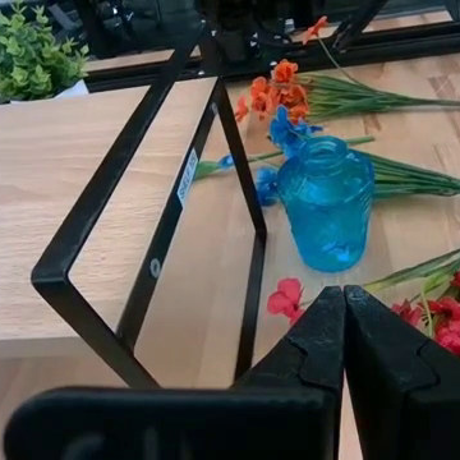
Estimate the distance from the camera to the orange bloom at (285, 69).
approximately 0.543 meters
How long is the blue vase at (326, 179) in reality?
approximately 0.105 meters
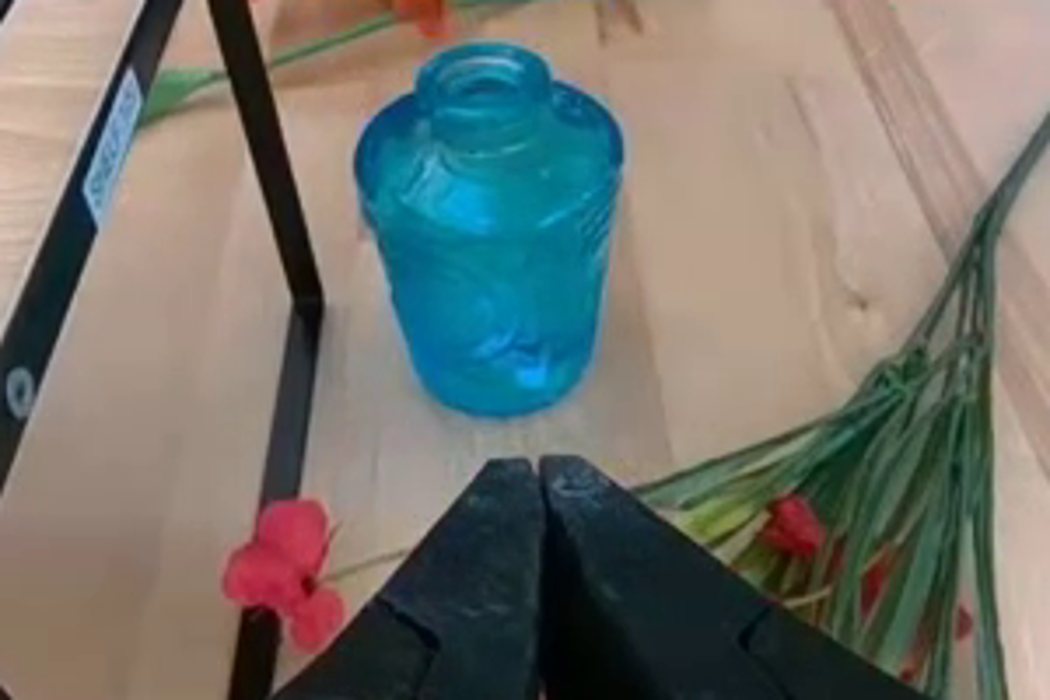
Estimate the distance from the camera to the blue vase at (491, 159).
approximately 0.285 meters
